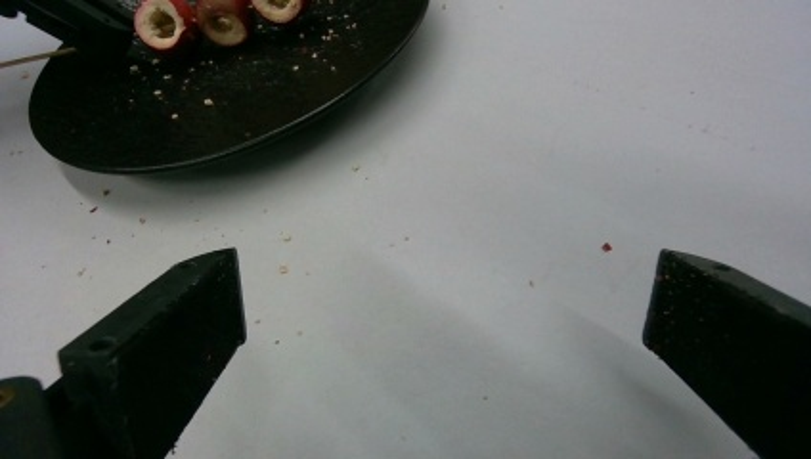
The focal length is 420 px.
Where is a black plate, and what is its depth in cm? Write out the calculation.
Location: (125, 119)
Endpoints: (33, 132), (398, 50)
Span in the image = sqrt((398 - 33)^2 + (132 - 50)^2) = 374 px
Real span: about 16.9 cm
Distance = focal length * real span / span in the image = 420 * 16.9 / 374 = 19.0 cm
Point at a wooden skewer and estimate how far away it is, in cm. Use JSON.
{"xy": [65, 52], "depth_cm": 22.6}
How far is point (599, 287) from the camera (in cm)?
12.2
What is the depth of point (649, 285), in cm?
12.0
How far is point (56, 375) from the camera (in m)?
0.133
